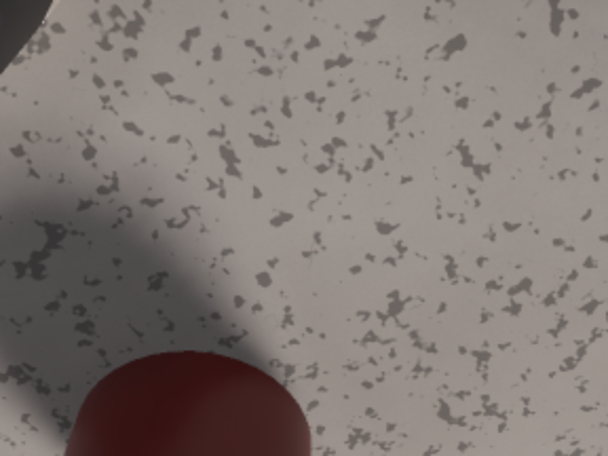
Along the camera's viewing axis, pixel <216, 245> is 24.0 centimetres out.
The z-distance from the camera to pixel <575, 319> is 24.7 centimetres.
Pixel <492, 381> appears at a camera distance of 25.8 centimetres.
The camera depth at pixel <237, 60> is 21.6 centimetres.
Looking through the camera, pixel <127, 58> is about 21.7 centimetres away.
In the real scene, pixel <492, 381> and pixel <216, 245> are separated by 8.4 centimetres, point to point.
The 3D distance between pixel <127, 58> and pixel <237, 60> comes to 2.4 centimetres.
